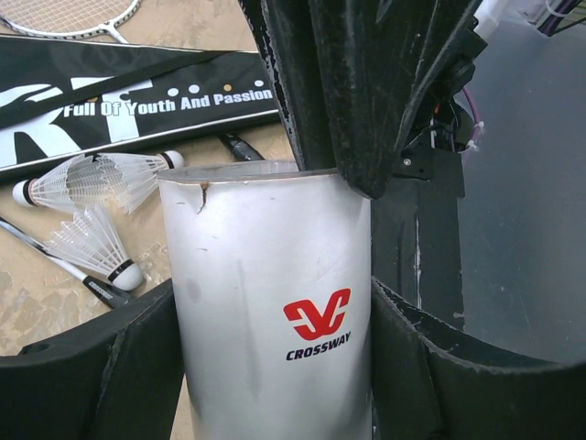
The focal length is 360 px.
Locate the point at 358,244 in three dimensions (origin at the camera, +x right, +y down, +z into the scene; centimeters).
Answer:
(1.6, 0.6, 9.9)

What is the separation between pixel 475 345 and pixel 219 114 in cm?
37.9

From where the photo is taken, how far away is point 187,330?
10.2cm

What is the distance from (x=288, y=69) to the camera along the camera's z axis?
0.080 meters

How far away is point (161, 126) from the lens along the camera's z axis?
386 mm

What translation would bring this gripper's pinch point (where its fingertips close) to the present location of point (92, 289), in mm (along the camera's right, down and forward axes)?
(-178, 35, 171)

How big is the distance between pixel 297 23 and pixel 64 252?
314 mm

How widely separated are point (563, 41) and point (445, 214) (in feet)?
1.454

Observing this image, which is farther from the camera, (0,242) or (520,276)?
(520,276)

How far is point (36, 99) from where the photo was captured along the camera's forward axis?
1.234 feet

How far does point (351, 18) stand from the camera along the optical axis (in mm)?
65

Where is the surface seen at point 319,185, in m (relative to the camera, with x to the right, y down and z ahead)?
(0.005, -0.009, 0.086)

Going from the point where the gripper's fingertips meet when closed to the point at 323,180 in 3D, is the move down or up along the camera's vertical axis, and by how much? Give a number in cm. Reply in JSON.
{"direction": "up", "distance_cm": 3.5}

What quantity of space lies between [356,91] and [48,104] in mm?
422

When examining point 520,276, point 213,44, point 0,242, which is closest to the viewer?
point 0,242

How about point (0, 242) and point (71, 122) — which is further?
point (71, 122)

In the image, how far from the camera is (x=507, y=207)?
1.430 feet

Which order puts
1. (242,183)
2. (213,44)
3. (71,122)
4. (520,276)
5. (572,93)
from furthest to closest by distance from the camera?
(572,93)
(213,44)
(520,276)
(71,122)
(242,183)

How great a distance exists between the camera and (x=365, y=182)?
0.268ft

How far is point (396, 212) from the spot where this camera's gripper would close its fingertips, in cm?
29.2

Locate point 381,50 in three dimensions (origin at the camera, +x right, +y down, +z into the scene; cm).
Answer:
(1.6, -3.3, 6.9)

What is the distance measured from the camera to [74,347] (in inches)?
2.87

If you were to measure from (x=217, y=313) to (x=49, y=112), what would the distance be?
395mm

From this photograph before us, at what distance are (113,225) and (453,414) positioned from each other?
0.335 meters

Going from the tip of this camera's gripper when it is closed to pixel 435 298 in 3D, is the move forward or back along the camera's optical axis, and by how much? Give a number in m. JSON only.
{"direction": "forward", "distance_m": 0.224}

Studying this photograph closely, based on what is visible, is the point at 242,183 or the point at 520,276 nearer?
the point at 242,183

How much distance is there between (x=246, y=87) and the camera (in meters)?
0.429
